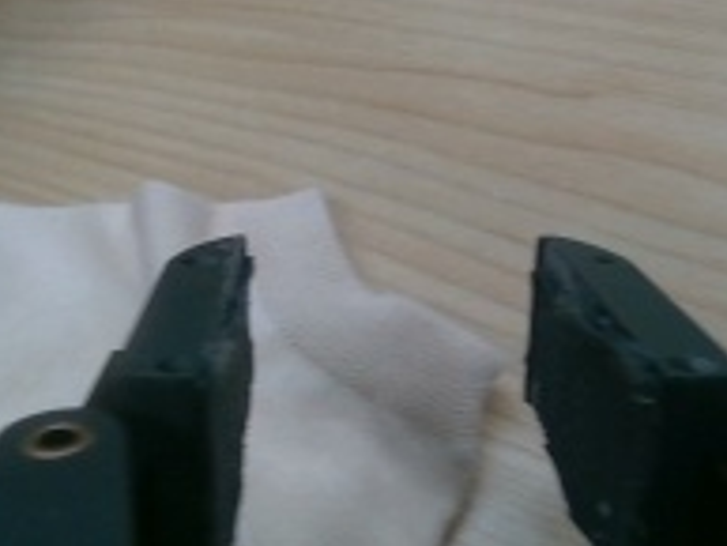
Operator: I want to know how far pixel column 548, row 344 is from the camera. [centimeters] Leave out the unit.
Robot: 9.5
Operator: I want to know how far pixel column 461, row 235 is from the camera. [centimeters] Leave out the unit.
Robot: 16.2
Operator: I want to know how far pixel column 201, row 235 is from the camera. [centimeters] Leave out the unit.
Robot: 17.3
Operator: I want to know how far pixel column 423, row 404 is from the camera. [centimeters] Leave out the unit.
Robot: 13.8
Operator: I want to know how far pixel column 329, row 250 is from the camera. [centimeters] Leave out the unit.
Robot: 16.4
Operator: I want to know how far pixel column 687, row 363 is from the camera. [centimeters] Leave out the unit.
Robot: 7.4
